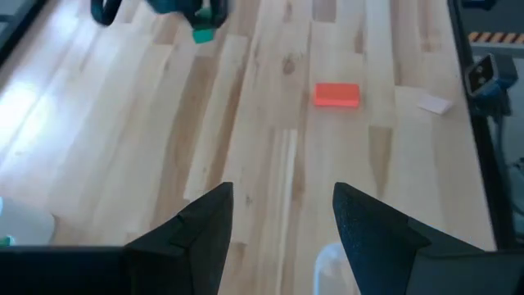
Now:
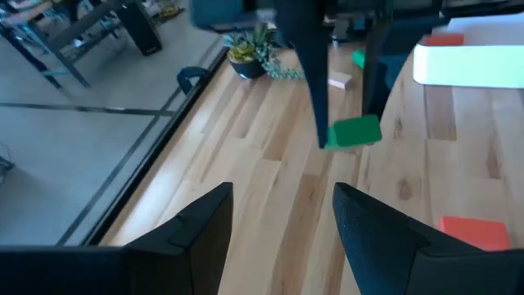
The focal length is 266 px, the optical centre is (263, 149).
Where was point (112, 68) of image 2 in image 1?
out of view
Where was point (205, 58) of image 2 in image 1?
out of view
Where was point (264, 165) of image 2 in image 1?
[154, 50]
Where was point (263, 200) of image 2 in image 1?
[154, 84]
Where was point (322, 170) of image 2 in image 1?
[215, 53]
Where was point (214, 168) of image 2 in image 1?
[95, 56]
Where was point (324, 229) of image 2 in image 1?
[216, 105]
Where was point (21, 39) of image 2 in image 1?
out of view
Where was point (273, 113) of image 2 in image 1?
out of view
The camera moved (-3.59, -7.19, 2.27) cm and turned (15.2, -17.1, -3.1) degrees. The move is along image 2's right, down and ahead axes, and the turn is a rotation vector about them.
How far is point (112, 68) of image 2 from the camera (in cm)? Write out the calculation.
Same point in image 1: out of view, so can't triangulate
Depth ~ 336.4 cm
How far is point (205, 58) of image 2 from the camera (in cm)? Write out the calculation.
Same point in image 1: out of view, so can't triangulate
Depth ~ 283.6 cm
